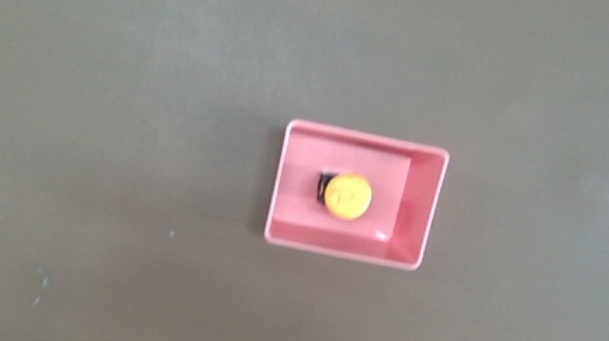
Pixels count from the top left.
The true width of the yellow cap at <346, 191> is 4.0 cm.
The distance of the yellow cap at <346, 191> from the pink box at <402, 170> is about 11.1 cm.
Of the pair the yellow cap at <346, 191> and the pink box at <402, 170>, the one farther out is the pink box.
